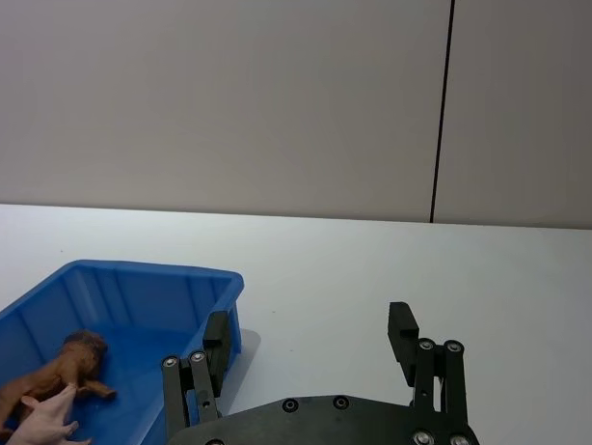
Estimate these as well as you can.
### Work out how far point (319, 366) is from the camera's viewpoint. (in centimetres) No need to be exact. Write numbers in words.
thirty-two centimetres

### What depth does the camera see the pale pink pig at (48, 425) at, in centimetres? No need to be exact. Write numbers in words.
twenty-five centimetres

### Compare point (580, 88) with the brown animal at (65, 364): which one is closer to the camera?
the brown animal at (65, 364)

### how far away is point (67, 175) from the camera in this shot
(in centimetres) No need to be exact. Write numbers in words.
sixty-four centimetres

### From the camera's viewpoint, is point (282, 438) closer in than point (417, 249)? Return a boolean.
true

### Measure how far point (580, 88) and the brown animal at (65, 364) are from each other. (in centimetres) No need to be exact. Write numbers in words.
fifty-nine centimetres

